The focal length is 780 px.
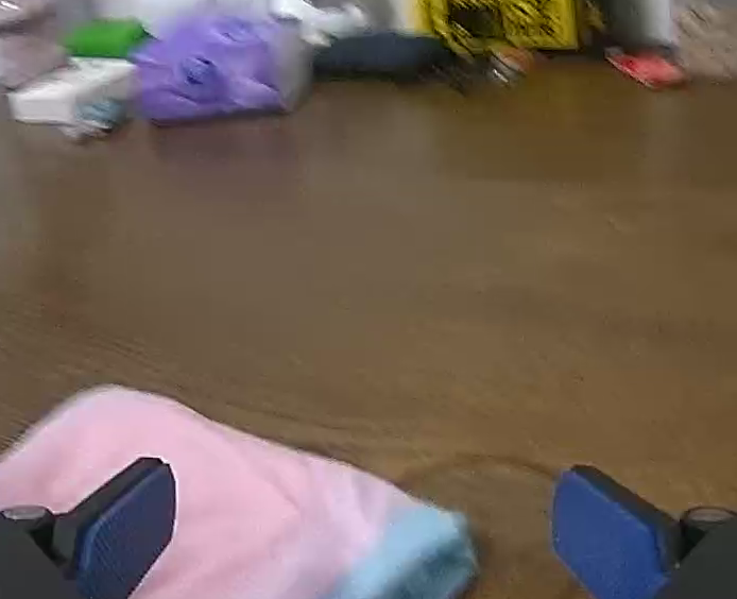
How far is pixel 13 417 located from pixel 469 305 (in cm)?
22.3

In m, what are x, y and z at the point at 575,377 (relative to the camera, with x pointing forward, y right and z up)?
(0.313, 0.083, -0.031)

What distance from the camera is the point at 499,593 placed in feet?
0.760

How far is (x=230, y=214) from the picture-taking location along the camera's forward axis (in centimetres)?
50.5

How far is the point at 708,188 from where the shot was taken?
1.429 feet

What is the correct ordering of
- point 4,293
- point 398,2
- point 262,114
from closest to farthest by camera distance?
point 4,293, point 262,114, point 398,2

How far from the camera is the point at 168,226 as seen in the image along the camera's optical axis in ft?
1.666

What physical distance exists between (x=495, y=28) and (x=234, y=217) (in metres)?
0.343

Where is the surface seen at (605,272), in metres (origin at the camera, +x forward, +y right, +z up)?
(0.376, 0.115, 0.013)

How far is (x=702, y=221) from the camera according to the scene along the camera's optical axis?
0.402 meters

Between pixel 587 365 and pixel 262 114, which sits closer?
pixel 587 365

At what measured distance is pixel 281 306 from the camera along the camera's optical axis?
1.306ft

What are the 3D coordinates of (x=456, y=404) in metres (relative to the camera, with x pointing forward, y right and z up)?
(0.312, 0.035, -0.041)

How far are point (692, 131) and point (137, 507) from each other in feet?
1.613

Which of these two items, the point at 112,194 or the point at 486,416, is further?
the point at 112,194

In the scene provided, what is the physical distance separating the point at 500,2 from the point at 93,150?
390mm

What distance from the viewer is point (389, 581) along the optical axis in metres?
0.214

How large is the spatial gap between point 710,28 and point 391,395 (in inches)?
17.64

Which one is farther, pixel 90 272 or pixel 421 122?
pixel 421 122

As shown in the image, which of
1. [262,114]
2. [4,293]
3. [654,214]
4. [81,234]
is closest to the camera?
[654,214]

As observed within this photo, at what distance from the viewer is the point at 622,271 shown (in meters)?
0.376

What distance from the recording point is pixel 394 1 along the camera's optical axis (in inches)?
32.26

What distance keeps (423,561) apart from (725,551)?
0.147 m
